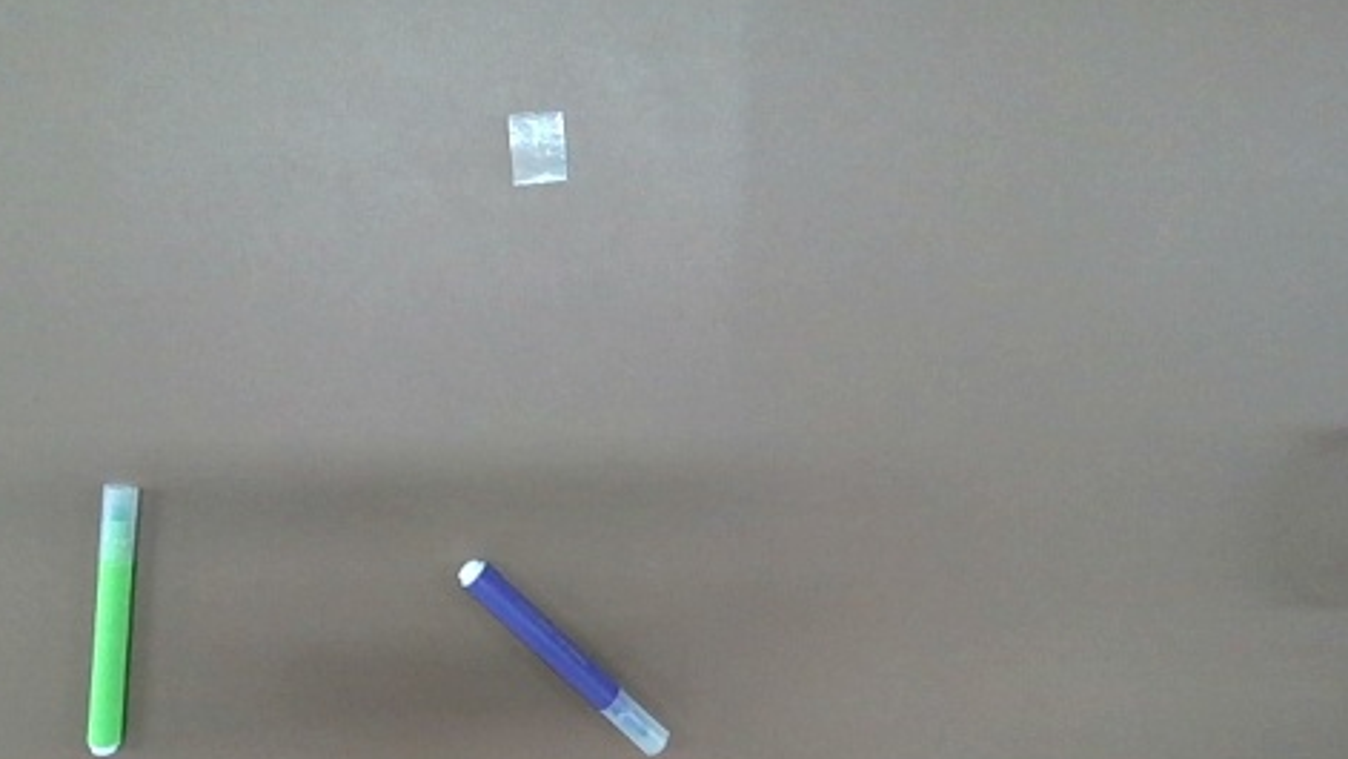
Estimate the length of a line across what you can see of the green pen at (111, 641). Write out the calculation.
Real span: about 13.2 cm
Endpoints: (104, 755), (121, 486)
Span in the image = sqrt((121 - 104)^2 + (755 - 486)^2) = 270 px
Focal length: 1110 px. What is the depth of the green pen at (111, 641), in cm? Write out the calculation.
Depth = focal length * real span / span in the image = 1110 * 13.2 / 270 = 54.3 cm
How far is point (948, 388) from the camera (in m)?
0.516
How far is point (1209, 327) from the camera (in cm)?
51.4
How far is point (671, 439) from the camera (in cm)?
51.7
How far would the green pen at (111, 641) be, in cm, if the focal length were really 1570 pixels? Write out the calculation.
Depth = focal length * real span / span in the image = 1570 * 13.2 / 270 = 76.8 cm
